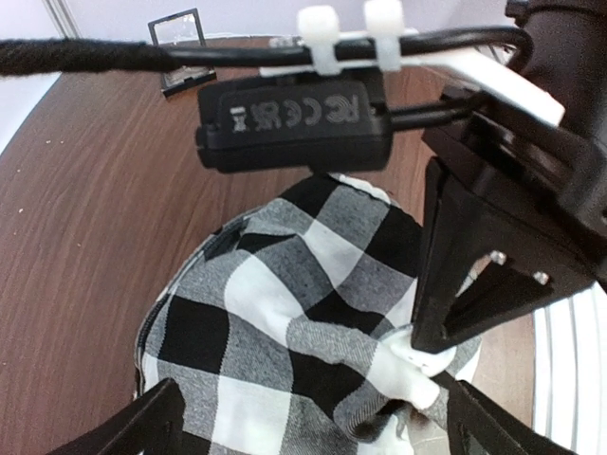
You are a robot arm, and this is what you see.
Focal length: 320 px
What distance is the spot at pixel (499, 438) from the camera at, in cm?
It's 5.9 cm away.
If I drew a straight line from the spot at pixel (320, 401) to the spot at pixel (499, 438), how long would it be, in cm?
Just about 10.4 cm.
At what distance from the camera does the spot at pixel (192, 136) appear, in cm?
The spot at pixel (192, 136) sits about 30.4 cm away.
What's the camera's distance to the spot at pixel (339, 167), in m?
About 0.077 m.
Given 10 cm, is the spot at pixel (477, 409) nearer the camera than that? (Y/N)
Y
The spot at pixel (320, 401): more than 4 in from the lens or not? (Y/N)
Y
